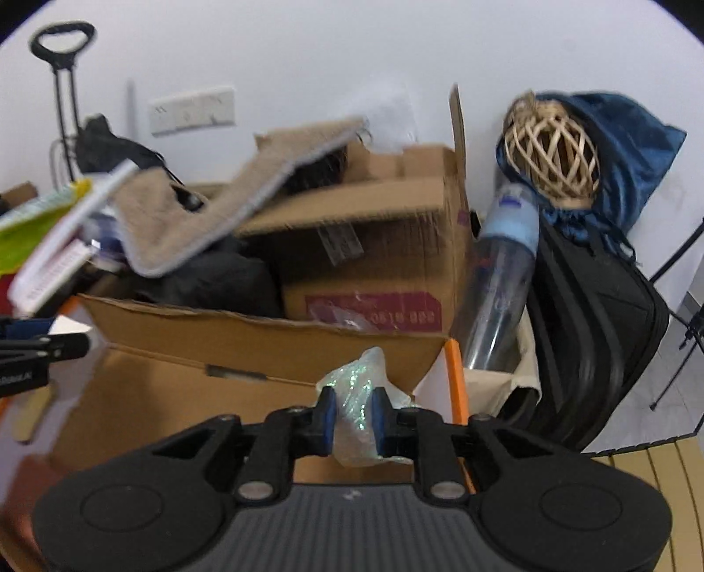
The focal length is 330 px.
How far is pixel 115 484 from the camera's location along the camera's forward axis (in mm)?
47

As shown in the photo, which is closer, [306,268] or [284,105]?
[306,268]

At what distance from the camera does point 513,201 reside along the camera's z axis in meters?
0.31

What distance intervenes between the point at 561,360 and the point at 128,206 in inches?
18.10

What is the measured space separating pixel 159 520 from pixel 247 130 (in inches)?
29.78

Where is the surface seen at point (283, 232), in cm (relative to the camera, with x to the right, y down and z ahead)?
(-7.9, -9.7, 35.6)

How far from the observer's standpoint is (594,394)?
18.6cm

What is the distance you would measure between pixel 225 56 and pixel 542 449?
2.650 feet

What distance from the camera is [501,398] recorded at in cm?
24.8

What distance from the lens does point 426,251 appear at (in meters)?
0.32

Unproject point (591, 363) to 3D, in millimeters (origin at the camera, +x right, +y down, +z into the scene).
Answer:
(172, 33, 190)

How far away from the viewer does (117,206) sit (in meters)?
0.29

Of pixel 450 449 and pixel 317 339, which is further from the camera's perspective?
pixel 317 339

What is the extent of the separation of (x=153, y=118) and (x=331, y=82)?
46.3 centimetres

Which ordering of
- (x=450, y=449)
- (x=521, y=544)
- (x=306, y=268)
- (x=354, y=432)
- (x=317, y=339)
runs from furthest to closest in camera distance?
(x=306, y=268) → (x=317, y=339) → (x=354, y=432) → (x=450, y=449) → (x=521, y=544)

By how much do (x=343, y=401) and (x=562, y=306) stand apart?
212 mm

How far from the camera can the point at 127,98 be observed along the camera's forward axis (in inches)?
21.71

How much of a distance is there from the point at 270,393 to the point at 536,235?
304 mm

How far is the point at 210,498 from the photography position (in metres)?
0.05

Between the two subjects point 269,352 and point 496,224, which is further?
point 496,224

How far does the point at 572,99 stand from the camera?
1.208ft

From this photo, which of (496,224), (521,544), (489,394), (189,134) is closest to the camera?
(521,544)

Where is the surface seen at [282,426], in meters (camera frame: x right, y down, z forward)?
(-0.020, 0.030, 0.086)
